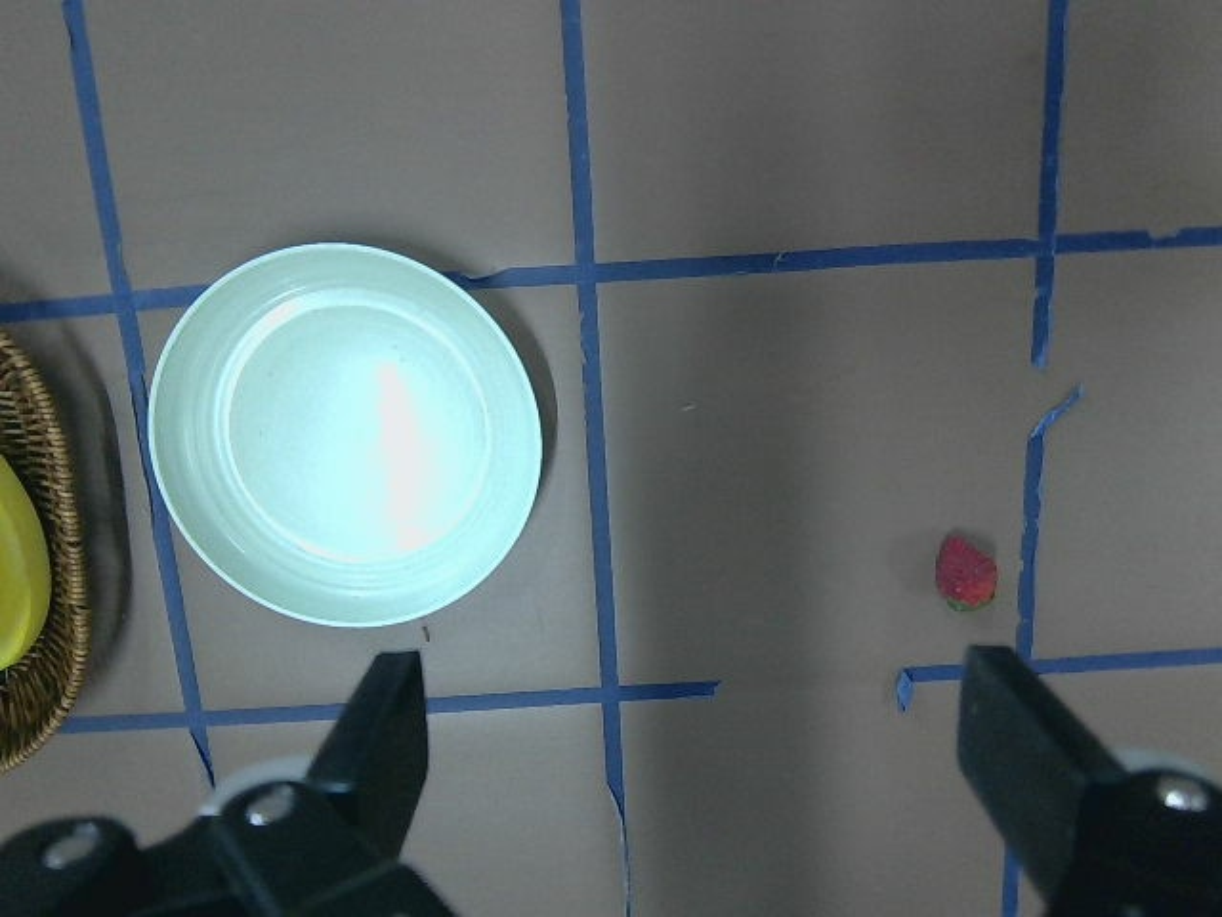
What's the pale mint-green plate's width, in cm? 19.6 cm
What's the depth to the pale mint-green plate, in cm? 47.1 cm
